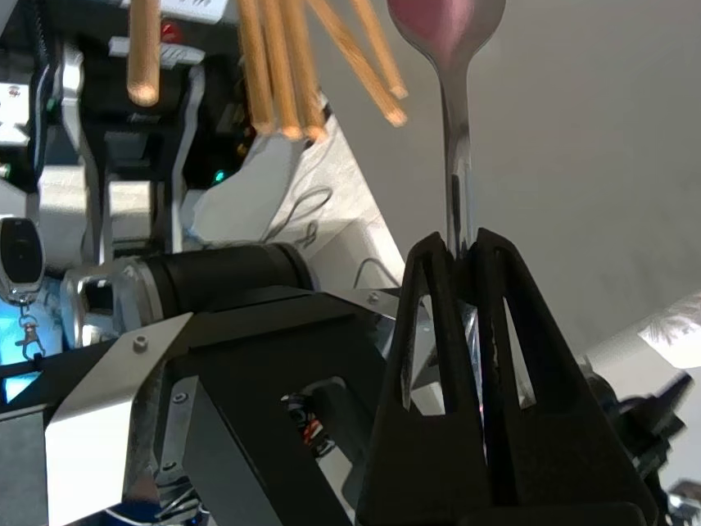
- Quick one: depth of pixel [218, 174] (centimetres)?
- It's roughly 94.2 centimetres from the lens.
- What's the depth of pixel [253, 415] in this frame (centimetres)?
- Estimated at 39.2 centimetres.
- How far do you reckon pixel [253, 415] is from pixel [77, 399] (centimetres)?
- Around 11.3 centimetres.
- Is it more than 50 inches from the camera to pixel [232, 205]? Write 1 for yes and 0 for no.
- 0
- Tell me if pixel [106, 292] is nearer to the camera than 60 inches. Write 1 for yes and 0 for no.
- 1
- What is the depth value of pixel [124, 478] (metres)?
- It's 0.438 metres away.
